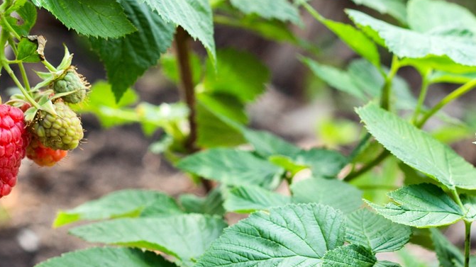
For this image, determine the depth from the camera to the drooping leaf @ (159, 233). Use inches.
11.5 inches

